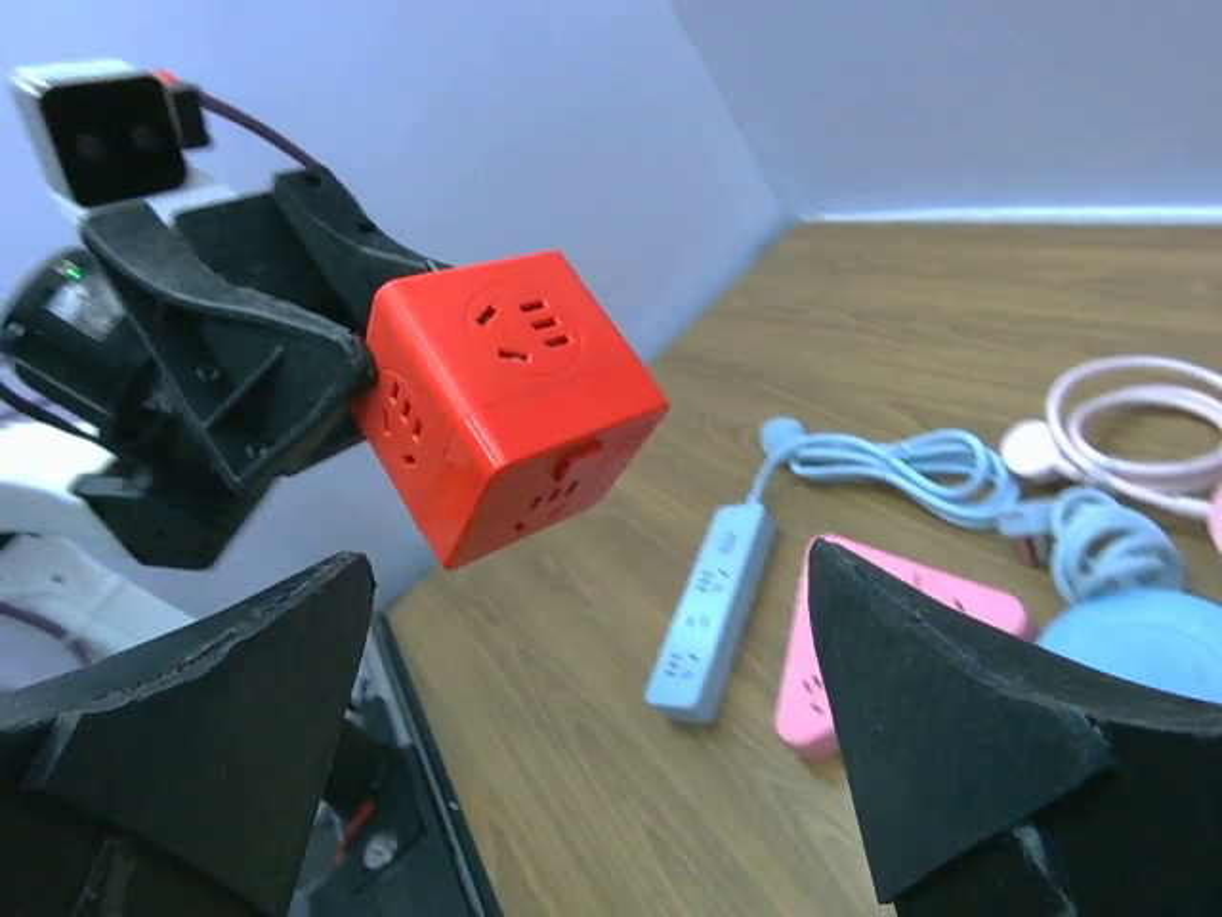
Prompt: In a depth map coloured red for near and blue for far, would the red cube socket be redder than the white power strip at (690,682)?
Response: yes

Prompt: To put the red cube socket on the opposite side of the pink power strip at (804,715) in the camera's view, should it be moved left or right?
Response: right

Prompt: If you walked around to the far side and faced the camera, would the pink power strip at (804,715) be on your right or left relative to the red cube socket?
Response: left

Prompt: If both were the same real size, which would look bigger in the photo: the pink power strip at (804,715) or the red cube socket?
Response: the red cube socket

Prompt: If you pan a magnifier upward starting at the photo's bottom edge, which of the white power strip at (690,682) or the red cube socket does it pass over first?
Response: the white power strip

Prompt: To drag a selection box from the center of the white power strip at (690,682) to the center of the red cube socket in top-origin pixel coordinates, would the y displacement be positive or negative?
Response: negative

